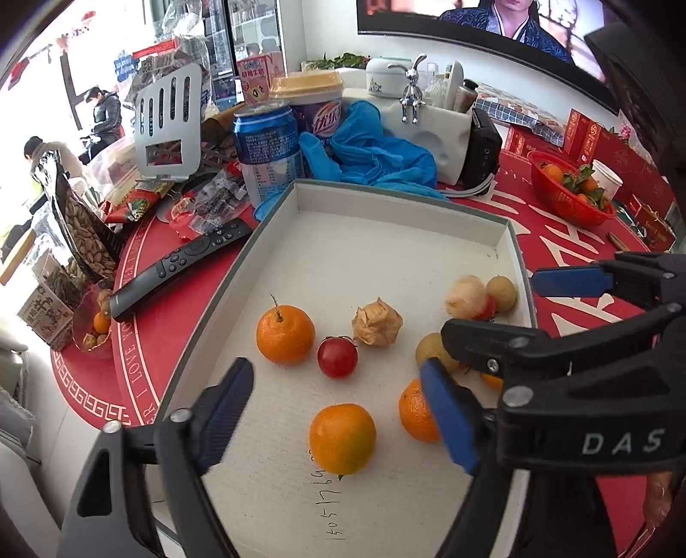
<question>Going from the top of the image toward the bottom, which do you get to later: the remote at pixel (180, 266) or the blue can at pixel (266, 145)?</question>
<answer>The remote.</answer>
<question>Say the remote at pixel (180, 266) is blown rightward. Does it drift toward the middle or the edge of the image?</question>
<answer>The middle.</answer>
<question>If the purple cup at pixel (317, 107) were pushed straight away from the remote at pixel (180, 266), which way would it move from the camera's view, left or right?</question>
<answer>Right.</answer>
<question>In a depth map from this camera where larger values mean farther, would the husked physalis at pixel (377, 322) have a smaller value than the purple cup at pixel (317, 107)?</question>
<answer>Yes.</answer>
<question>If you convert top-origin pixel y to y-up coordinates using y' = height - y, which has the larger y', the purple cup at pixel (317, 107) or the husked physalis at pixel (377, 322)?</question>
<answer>The purple cup.</answer>
